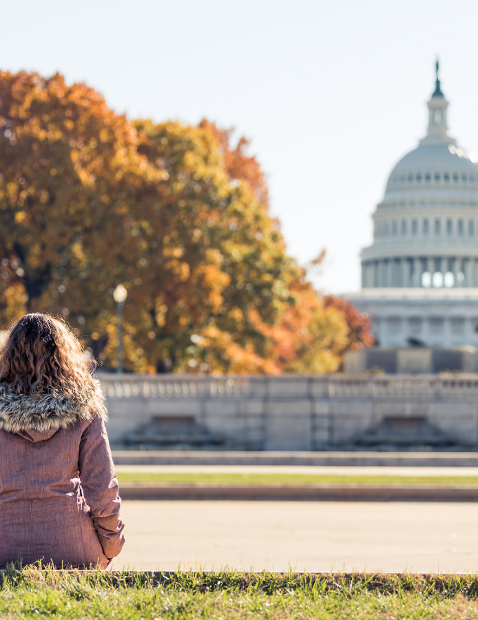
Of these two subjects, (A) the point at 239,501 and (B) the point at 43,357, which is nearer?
(B) the point at 43,357

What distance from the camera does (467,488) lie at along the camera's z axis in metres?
15.5

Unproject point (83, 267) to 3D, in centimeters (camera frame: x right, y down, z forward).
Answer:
(-541, -148, 3394)

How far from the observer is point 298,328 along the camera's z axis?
5022cm

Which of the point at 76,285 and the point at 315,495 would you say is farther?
the point at 76,285

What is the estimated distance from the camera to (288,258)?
3666 centimetres

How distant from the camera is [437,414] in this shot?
26875mm

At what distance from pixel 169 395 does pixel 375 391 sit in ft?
18.8

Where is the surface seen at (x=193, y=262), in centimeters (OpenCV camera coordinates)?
(-156, -161, 3328)

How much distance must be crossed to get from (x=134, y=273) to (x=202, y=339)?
4.02 meters

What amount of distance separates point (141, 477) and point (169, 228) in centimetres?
1701

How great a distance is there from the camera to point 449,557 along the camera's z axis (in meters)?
9.91

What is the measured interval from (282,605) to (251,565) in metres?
3.82

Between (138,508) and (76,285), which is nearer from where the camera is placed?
(138,508)

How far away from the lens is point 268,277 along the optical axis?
117ft

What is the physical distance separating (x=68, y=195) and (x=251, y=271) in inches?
297

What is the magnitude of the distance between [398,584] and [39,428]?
2.56 meters

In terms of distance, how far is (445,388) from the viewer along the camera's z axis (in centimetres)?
2695

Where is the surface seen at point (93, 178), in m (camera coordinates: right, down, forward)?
(-4.97, -4.50, 33.25)

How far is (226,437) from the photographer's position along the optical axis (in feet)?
87.7

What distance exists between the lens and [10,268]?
34156 mm

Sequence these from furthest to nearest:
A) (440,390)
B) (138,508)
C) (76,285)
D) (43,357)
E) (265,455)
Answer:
1. (76,285)
2. (440,390)
3. (265,455)
4. (138,508)
5. (43,357)

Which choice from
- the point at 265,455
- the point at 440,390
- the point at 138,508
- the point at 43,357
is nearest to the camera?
the point at 43,357
